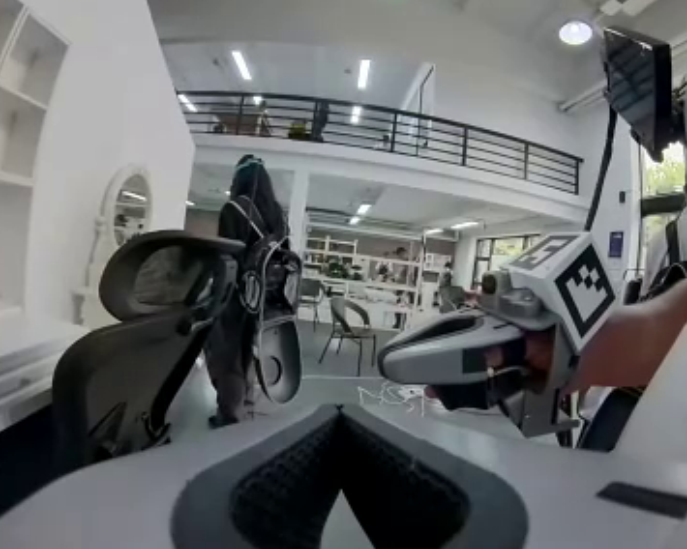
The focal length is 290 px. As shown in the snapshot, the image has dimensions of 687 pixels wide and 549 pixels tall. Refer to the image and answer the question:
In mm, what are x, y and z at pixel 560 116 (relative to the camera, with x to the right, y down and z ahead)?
(4548, -3247, 4784)

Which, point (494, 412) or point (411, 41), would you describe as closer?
point (494, 412)

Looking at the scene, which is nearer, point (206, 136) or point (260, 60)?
point (206, 136)

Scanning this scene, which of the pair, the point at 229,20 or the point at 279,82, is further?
the point at 279,82

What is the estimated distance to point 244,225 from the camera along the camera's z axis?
4.431ft

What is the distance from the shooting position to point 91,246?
1.423 metres

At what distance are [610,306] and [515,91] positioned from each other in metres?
6.730

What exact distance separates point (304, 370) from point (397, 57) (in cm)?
553.5

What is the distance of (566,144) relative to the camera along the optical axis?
15.740ft

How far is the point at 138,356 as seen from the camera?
0.422m

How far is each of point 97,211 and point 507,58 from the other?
268.15 inches

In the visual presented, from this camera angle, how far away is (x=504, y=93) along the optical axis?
15.594ft

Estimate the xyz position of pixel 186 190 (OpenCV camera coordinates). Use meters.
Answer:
(-1.536, -0.817, 2.579)

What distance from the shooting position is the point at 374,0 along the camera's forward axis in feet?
13.506

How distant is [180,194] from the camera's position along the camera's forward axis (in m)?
2.469

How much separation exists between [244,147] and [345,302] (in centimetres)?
301.1

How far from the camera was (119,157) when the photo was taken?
1.517 metres
